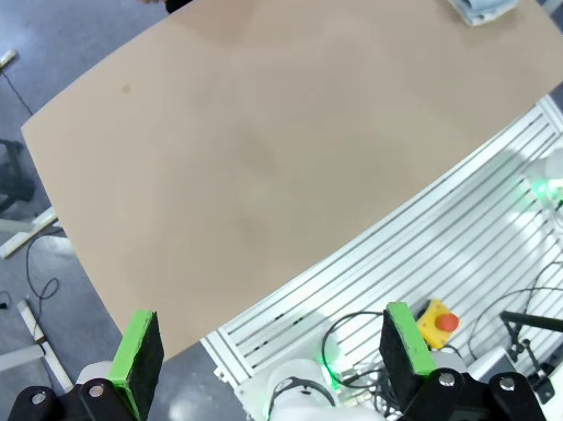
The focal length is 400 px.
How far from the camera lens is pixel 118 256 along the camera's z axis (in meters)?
0.71

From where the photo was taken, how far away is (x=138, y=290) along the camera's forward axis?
0.70 m

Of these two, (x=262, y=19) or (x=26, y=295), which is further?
(x=26, y=295)

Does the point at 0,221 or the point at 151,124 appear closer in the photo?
the point at 151,124

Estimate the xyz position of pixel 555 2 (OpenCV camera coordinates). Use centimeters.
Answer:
(134.7, -100.9, 141.8)

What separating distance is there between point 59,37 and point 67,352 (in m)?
1.59

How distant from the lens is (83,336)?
1.56 m

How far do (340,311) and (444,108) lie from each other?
0.47m

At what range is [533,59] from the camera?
73.0 centimetres

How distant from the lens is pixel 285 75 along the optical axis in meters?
0.74

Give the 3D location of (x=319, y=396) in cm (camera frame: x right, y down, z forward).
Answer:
(6.7, 32.1, 63.6)

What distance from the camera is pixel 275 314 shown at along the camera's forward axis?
2.690 feet

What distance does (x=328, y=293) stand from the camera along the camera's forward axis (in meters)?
0.82

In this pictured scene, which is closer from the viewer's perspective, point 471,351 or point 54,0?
point 471,351

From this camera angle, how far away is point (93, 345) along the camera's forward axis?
1560 mm

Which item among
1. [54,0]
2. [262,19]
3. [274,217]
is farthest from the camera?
[54,0]

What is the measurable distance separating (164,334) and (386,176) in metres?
0.50

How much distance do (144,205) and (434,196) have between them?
607 millimetres

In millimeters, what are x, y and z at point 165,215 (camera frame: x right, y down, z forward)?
(-212, 10, 713)

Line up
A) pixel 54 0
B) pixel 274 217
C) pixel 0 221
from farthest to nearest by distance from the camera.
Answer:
pixel 54 0, pixel 0 221, pixel 274 217

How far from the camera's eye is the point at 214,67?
74.4 centimetres

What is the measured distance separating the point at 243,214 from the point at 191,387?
1.18 m

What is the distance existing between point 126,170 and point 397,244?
1.888ft
